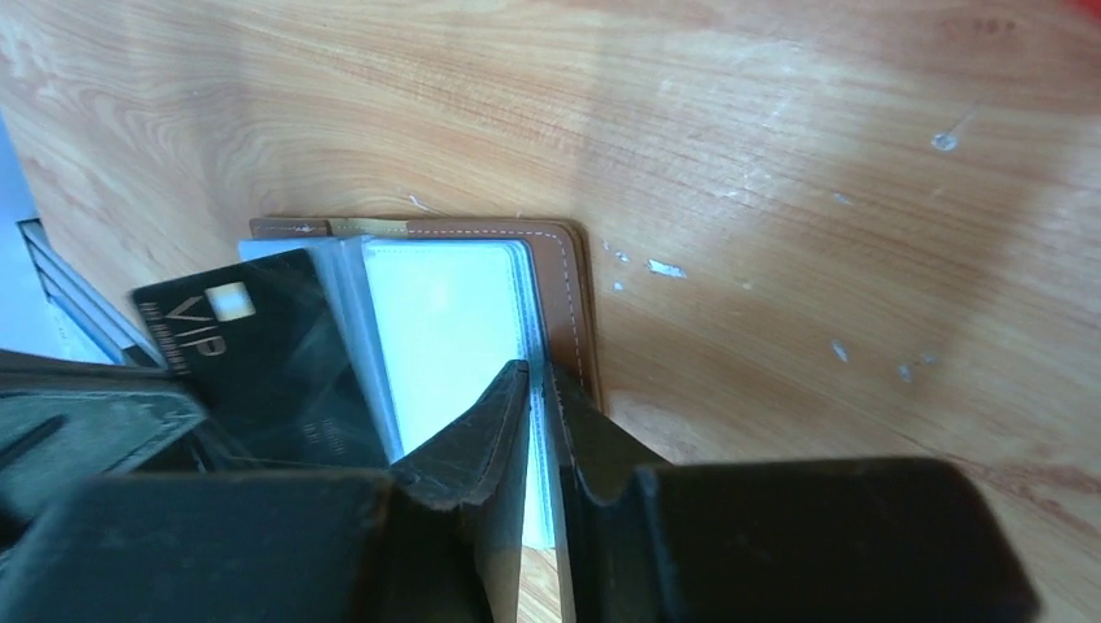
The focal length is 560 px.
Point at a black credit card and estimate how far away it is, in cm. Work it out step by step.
Pixel: (239, 318)
Opposite edges: (204, 399), (344, 346)
Size in pixels = sqrt((344 - 204)^2 + (399 - 346)^2) = 150 px
Actual size ≈ 4.7 cm
Depth = focal length * actual size / size in pixels = 560 * 4.7 / 150 = 17.5 cm
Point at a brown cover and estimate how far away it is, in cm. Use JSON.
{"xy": [552, 236], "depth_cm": 13.4}
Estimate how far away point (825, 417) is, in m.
0.112
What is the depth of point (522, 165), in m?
0.135
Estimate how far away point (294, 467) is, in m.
0.196
